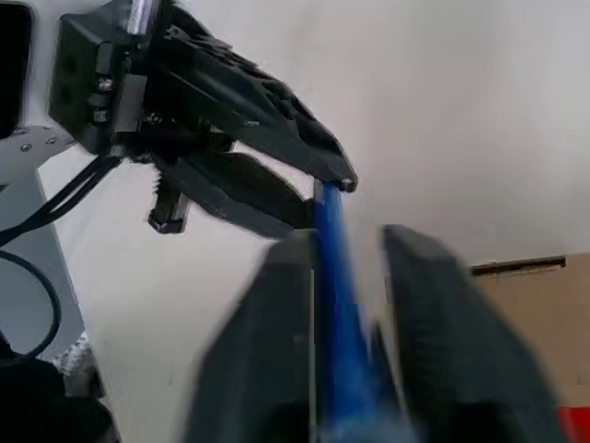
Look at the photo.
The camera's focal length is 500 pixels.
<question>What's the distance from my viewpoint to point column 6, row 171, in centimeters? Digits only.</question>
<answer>23.6</answer>
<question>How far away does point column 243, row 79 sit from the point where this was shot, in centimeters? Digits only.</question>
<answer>14.3</answer>
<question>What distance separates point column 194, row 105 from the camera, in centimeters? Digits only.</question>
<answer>15.1</answer>
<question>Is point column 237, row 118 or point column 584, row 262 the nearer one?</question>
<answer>point column 237, row 118</answer>
